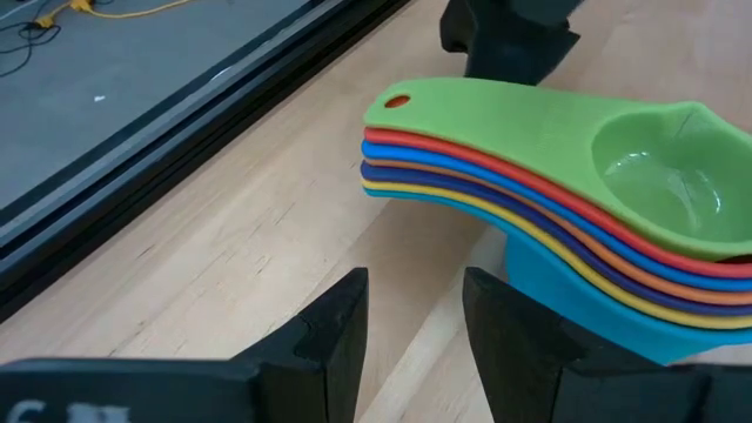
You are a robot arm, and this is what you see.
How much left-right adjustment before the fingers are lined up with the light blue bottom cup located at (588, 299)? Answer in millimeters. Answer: right by 50 mm
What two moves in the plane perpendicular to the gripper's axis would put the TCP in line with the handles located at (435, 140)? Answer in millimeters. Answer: right by 9 mm and up by 35 mm
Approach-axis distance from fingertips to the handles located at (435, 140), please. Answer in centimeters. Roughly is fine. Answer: ~3 cm
